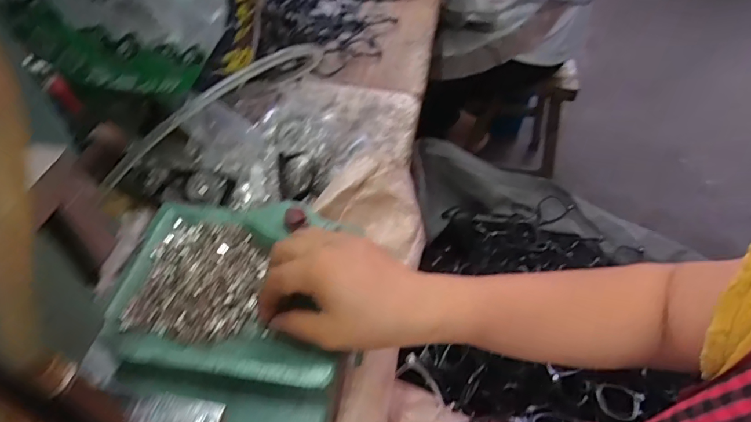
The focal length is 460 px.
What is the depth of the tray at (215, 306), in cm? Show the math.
Edges: (116, 354), (338, 355)
Physical span ≈ 18.2 cm
Span in the image = √((338 - 116)² + (355 - 354)²) = 222 px
Distance = focal length · physical span / span in the image = 460 · 18.2 / 222 = 37.7 cm
